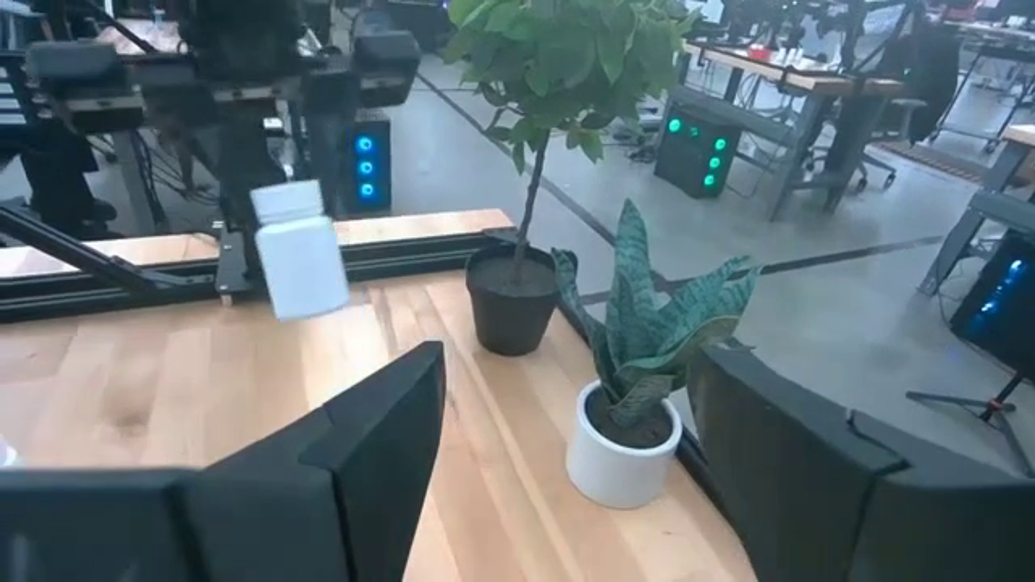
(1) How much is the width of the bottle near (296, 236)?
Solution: My estimate is 3.8 cm.
